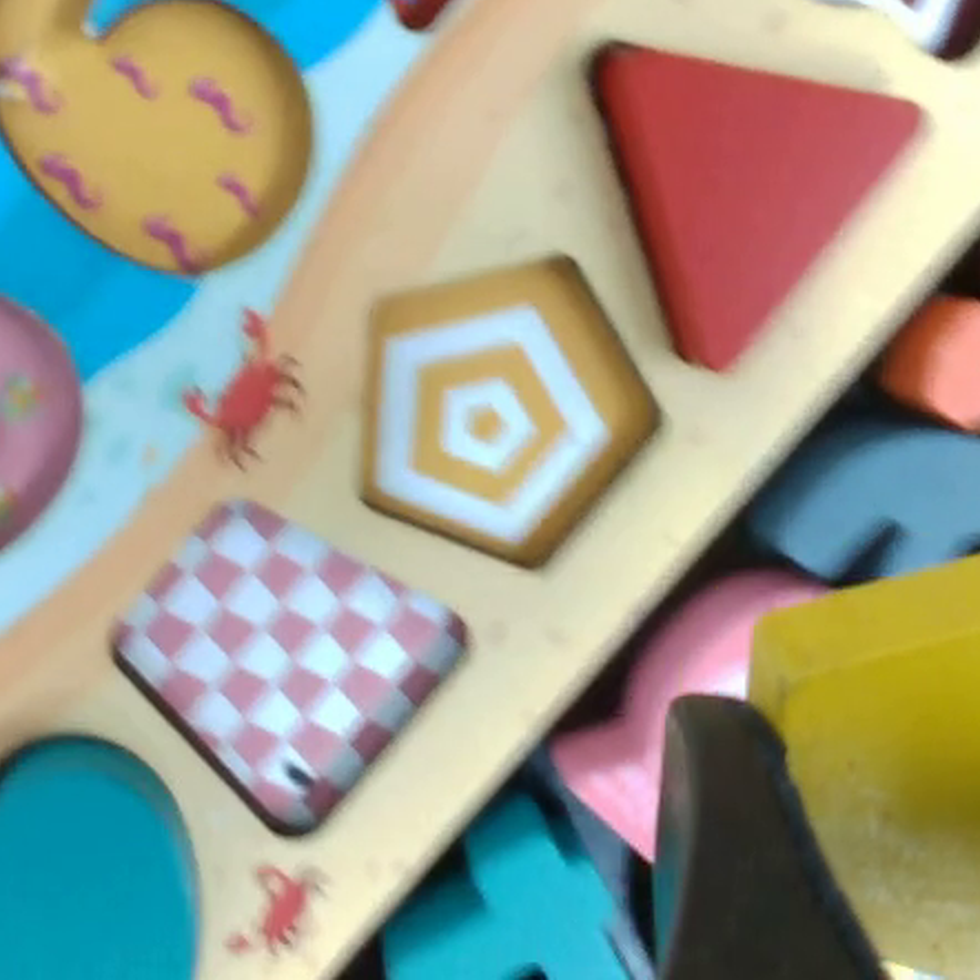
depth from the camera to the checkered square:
16 centimeters
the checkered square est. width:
3 centimeters
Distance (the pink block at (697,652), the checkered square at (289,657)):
5 centimeters
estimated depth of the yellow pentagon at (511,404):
16 centimeters
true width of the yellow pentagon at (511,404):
3 centimeters
